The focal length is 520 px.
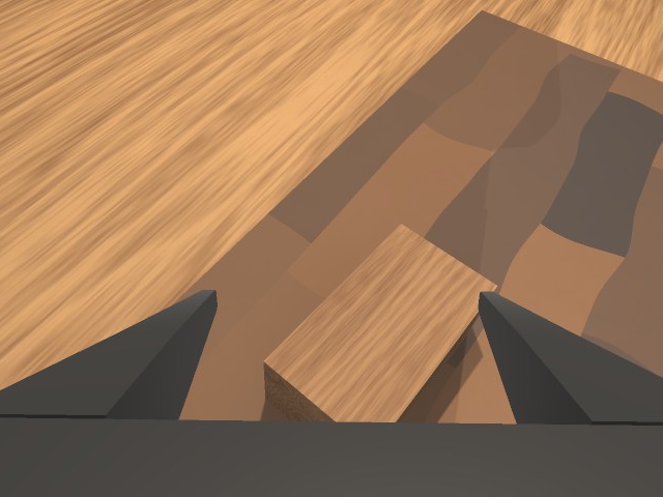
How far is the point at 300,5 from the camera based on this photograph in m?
0.42

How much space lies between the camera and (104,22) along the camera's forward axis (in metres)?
0.38

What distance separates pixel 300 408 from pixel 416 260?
0.08 m

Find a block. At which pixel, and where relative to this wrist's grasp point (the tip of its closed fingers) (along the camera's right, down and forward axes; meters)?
(377, 335), offset (0.013, 0.019, 0.044)

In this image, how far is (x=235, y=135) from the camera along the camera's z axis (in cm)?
32.1

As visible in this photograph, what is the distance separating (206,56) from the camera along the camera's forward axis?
368 mm

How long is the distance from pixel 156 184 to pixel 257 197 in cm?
5.6

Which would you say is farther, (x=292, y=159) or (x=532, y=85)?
(x=532, y=85)

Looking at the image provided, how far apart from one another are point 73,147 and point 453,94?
24.6cm

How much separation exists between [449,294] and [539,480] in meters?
0.15

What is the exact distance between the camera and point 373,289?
0.21m

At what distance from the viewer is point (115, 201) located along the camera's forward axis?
28.2 cm

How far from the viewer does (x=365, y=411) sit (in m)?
0.18

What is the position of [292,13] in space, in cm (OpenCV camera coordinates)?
(-3.0, -18.5, 41.1)

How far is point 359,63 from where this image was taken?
0.38 metres

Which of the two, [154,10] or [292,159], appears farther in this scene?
[154,10]

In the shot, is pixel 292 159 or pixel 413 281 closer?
pixel 413 281

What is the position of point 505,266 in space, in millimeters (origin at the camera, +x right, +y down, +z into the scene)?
(92, 10, 274)
